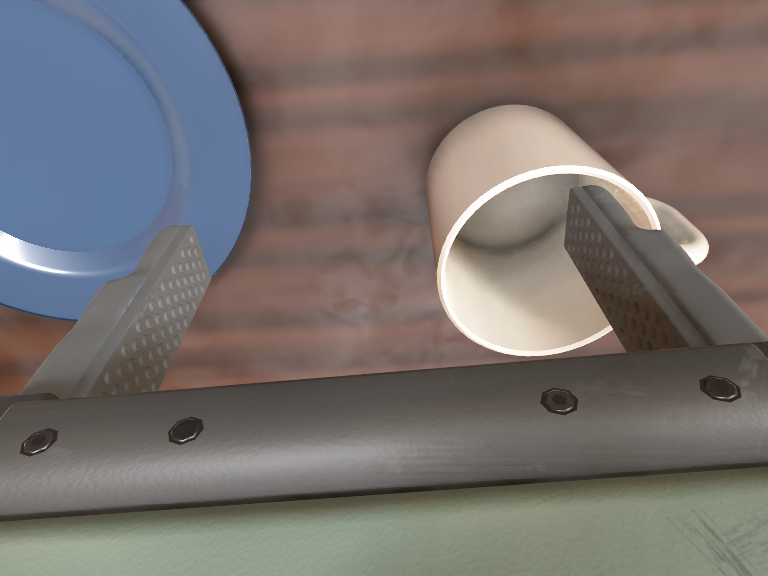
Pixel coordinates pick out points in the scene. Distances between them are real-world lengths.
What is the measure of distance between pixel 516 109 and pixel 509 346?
0.12m

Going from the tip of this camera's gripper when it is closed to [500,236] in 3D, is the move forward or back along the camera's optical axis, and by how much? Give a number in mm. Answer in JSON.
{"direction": "forward", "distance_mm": 145}

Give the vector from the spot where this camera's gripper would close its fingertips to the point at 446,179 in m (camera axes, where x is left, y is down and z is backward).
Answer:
(-0.029, -0.033, -0.078)

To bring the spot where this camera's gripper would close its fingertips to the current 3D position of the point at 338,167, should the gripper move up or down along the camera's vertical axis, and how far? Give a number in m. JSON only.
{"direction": "up", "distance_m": 0.050}

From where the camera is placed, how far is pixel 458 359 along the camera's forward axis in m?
0.37

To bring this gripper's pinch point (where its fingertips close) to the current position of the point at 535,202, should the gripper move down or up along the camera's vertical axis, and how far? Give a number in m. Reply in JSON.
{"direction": "up", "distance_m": 0.031}

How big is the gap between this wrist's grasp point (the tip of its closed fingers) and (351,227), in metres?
0.15

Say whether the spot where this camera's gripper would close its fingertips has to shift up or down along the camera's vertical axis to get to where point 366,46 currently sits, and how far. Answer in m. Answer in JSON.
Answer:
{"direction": "up", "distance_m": 0.100}

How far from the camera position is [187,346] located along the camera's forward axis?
359mm

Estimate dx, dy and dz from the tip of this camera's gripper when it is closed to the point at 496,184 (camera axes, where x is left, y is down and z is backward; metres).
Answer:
(-0.042, -0.022, -0.034)

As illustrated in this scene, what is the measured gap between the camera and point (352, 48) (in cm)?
25.8

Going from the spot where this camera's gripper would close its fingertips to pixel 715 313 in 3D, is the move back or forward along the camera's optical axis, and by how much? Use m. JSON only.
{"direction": "back", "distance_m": 0.062}

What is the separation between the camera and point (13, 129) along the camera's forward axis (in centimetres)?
27.3

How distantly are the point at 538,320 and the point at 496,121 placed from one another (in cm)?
9.6

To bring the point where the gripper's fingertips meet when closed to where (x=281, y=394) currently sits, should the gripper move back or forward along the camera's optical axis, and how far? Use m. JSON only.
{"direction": "back", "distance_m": 0.086}

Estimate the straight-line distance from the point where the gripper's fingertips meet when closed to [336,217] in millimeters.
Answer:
149

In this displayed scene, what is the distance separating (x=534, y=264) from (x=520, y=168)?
0.10m

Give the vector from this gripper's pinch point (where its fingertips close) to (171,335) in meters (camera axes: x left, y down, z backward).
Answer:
(0.055, 0.028, 0.024)

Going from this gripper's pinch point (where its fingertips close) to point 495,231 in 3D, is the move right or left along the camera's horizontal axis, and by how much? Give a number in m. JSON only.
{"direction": "right", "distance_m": 0.065}

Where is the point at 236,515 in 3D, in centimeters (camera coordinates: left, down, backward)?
(1.7, 2.6, -6.1)
